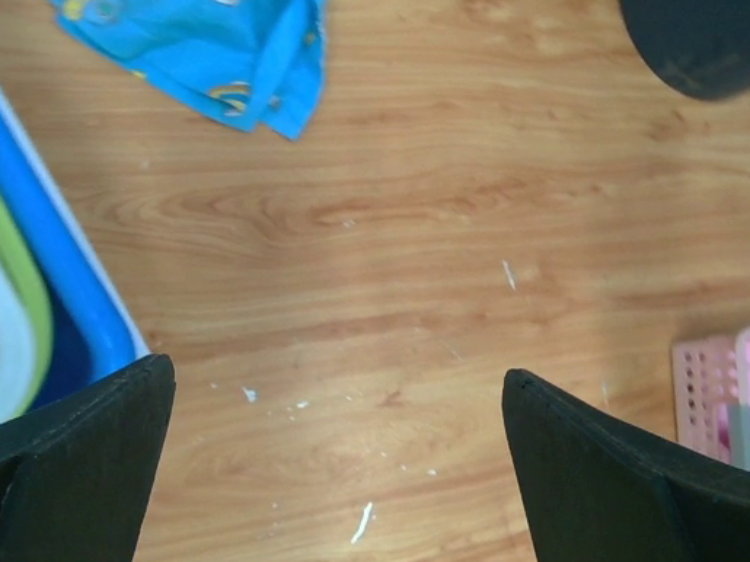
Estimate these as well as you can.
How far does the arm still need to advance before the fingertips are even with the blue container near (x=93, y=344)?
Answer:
About 0.068 m
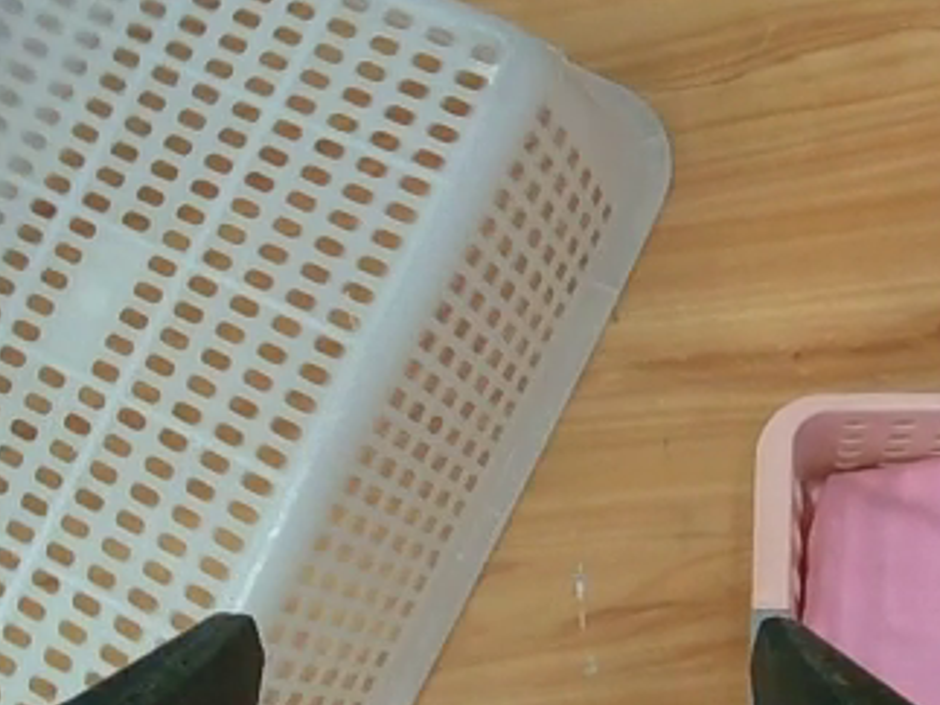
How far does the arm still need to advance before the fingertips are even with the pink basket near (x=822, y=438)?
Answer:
About 0.163 m
